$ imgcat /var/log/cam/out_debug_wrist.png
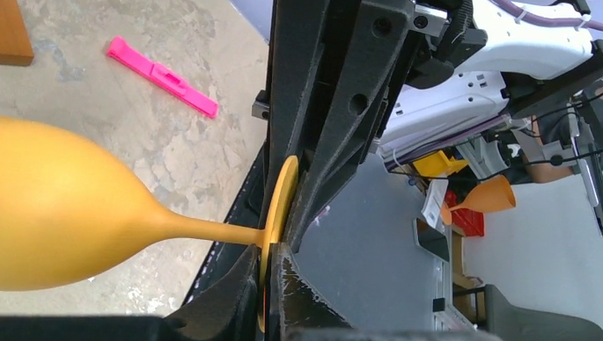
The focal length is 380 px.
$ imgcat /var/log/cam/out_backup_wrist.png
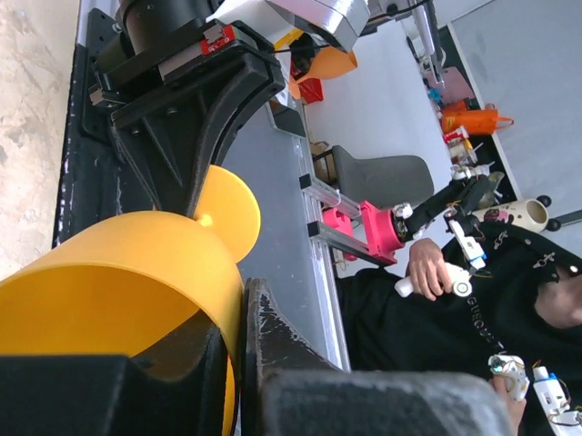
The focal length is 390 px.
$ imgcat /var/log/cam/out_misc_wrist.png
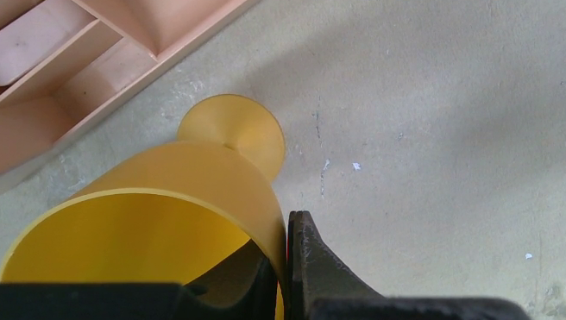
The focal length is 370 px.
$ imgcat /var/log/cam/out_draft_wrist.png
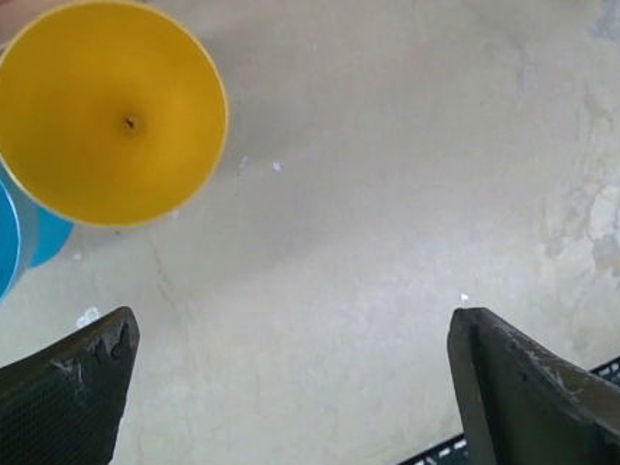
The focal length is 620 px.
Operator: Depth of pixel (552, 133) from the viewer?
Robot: The camera is separated from pixel (552, 133) by 447 millimeters.
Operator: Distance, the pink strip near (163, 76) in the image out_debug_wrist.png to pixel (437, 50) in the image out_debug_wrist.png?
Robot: Pixel (437, 50) in the image out_debug_wrist.png lies at a distance from the pink strip near (163, 76) in the image out_debug_wrist.png of about 357 millimeters.
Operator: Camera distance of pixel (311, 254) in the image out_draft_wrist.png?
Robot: The camera is separated from pixel (311, 254) in the image out_draft_wrist.png by 420 millimeters.
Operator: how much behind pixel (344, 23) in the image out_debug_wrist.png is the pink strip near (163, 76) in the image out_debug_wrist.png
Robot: The distance from the camera to the pink strip near (163, 76) in the image out_debug_wrist.png exceeds that to pixel (344, 23) in the image out_debug_wrist.png by 327 millimeters.
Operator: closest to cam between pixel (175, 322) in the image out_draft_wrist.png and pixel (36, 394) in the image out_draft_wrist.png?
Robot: For pixel (175, 322) in the image out_draft_wrist.png versus pixel (36, 394) in the image out_draft_wrist.png, closer to the camera is pixel (36, 394) in the image out_draft_wrist.png.
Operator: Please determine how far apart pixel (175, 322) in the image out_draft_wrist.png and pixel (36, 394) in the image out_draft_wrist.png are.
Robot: The real-world distance between pixel (175, 322) in the image out_draft_wrist.png and pixel (36, 394) in the image out_draft_wrist.png is approximately 311 millimeters.
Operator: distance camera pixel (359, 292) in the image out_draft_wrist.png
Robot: The distance from the camera to pixel (359, 292) in the image out_draft_wrist.png is 430 millimeters.
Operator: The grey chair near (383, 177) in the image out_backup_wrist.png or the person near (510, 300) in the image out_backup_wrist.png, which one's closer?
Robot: Comparing the person near (510, 300) in the image out_backup_wrist.png and the grey chair near (383, 177) in the image out_backup_wrist.png, the smaller distance from the camera belongs to the person.
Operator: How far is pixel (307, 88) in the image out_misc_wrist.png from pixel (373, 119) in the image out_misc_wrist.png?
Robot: The 3D distance between pixel (307, 88) in the image out_misc_wrist.png and pixel (373, 119) in the image out_misc_wrist.png comes to 50 millimeters.
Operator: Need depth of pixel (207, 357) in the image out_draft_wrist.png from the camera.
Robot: The z-distance from the camera to pixel (207, 357) in the image out_draft_wrist.png is 414 millimeters.
